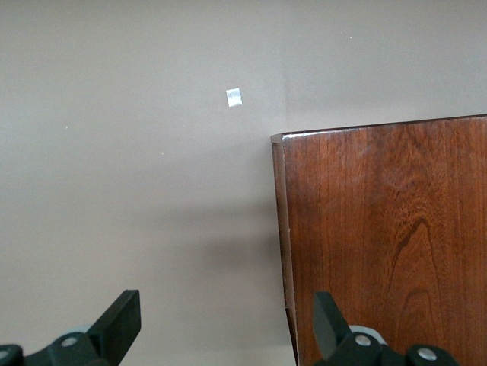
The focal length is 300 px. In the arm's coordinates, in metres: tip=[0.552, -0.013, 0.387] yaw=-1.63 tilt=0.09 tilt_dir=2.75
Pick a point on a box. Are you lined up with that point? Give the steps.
Box: at (389, 244)
Where the gripper would land: (246, 184)
Gap right in the picture: about 0.175 m
Gap up in the picture: about -0.041 m
Picture right, in the arm's axes = (cos(yaw), sin(yaw)) = (cos(-1.63), sin(-1.63)) = (-0.059, -0.998)
Picture up, in the arm's axes = (-sin(yaw), cos(yaw)) = (0.998, -0.059)
Move = gap right * picture right + gap up * picture up = 0.175 * (-0.059, -0.998) + (-0.041) * (0.998, -0.059) = (-0.051, -0.172) m
New position = tip + move = (0.552, -0.013) + (-0.051, -0.172) = (0.501, -0.185) m
Length of the move = sqrt((-0.051)^2 + (-0.172)^2) = 0.179 m
Lined up (within 0.02 m)? 0.179 >= 0.02, so no
